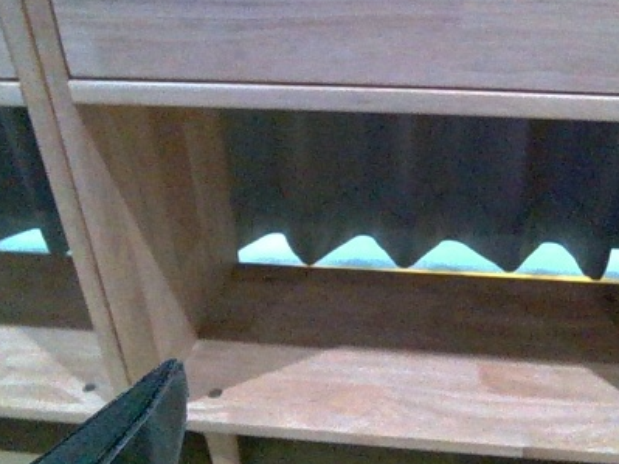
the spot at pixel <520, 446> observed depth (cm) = 57
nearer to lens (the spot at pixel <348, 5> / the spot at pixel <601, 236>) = spot at pixel <348, 5>
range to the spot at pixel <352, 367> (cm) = 69
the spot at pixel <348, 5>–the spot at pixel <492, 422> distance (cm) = 42
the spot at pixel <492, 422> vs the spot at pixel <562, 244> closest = spot at pixel <492, 422>
